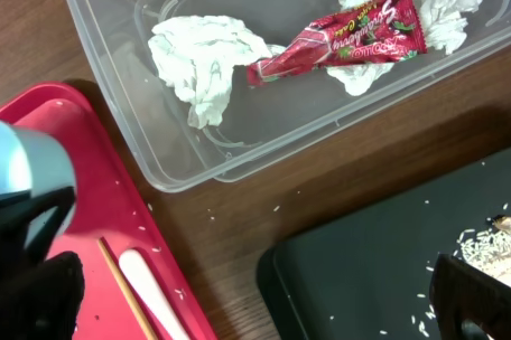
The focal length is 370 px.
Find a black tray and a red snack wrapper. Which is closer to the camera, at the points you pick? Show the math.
Black tray: at (343, 276), depth: about 29.9 cm
Red snack wrapper: at (370, 34), depth: about 27.0 cm
Compare the depths: 27.0 < 29.9
Closer: red snack wrapper
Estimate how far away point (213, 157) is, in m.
0.314
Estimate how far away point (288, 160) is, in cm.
31.0
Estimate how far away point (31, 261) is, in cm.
24.4
